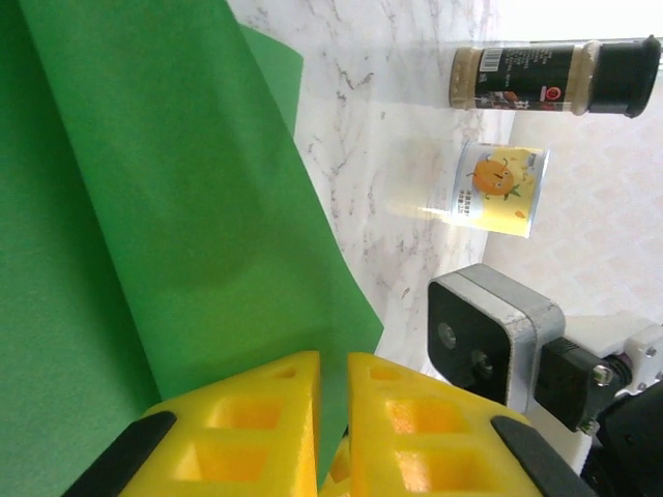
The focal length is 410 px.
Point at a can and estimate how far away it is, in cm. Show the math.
Position in the image: (495, 192)
Endpoints: (488, 230), (505, 146)
Apparent size = √((505 − 488)² + (230 − 146)²) = 86 px
Actual size ≈ 6.9 cm
Depth = focal length × actual size ÷ apparent size = 410 × 6.9 ÷ 86 = 32.9 cm
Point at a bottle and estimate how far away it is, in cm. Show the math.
Position in the image: (595, 77)
Endpoints: (553, 46), (557, 110)
Apparent size = √((557 − 553)² + (110 − 46)²) = 64 px
Actual size ≈ 3.6 cm
Depth = focal length × actual size ÷ apparent size = 410 × 3.6 ÷ 64 = 23.1 cm
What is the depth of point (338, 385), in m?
0.104
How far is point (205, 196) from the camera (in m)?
0.077
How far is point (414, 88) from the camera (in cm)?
19.9
